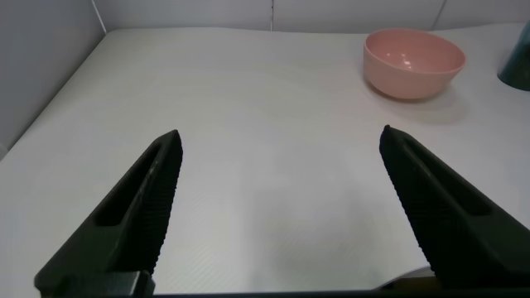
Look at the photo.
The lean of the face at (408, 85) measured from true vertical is 20°.
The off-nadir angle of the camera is 44°.
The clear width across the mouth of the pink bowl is 13.4 cm.
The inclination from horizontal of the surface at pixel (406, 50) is 76°.
